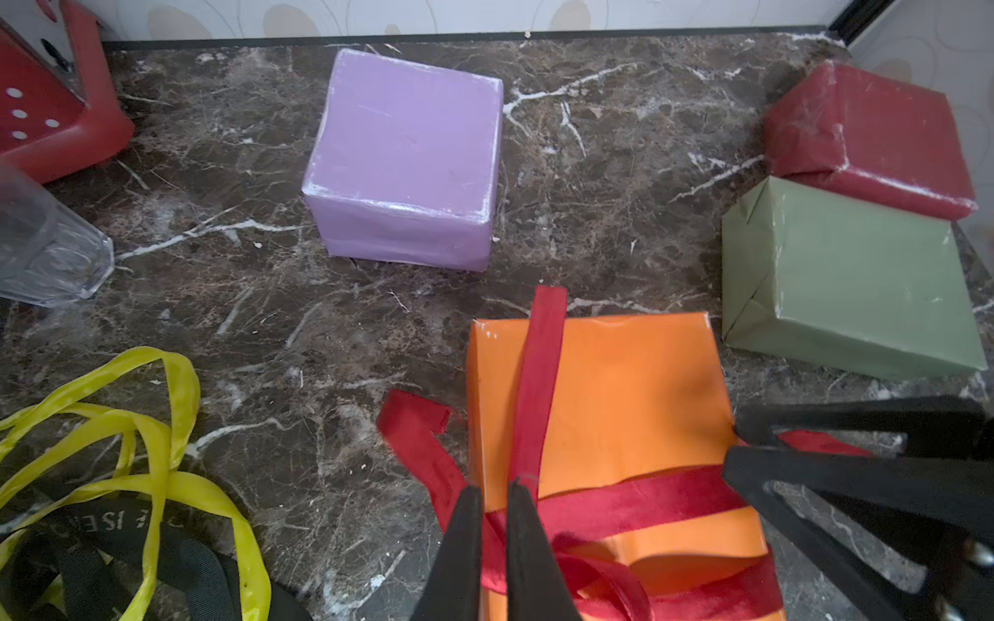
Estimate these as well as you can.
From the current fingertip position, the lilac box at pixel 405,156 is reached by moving 0.063 metres left, 0.067 metres up and 0.209 metres forward.
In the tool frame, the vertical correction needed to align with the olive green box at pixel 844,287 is 0.022 metres down.
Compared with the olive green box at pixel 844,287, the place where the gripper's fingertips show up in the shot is lower.
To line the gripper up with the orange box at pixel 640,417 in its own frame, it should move 0.076 metres right and 0.039 metres down.
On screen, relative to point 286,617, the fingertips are higher.
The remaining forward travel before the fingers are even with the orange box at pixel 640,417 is 0.074 metres.
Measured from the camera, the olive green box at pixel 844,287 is 0.277 metres away.
